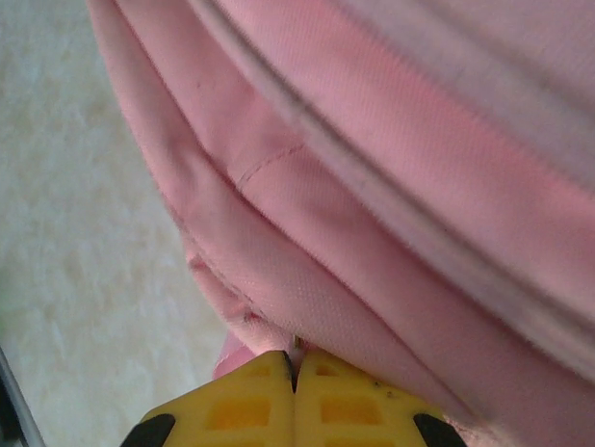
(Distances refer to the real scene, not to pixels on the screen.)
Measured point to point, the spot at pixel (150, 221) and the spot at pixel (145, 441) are 7.1 in apart.
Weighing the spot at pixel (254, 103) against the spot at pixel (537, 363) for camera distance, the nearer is the spot at pixel (537, 363).
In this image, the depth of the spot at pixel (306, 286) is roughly 3.7 in.
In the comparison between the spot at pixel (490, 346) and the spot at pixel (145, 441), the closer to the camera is the spot at pixel (145, 441).
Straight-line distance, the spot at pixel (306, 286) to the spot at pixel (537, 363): 2.3 in.
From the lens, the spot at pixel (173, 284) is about 8.1 in away.
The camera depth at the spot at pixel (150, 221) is 8.7 in.
